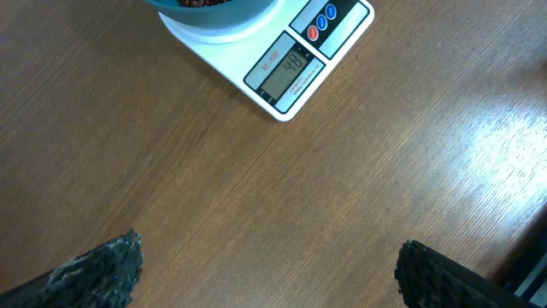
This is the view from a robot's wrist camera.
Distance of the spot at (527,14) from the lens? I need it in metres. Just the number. 0.290
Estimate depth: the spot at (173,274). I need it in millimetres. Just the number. 292
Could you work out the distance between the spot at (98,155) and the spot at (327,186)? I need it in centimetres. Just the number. 25.5
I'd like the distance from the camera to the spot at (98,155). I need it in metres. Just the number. 0.309
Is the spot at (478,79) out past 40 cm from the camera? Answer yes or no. no
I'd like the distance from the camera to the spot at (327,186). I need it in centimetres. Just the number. 28.9
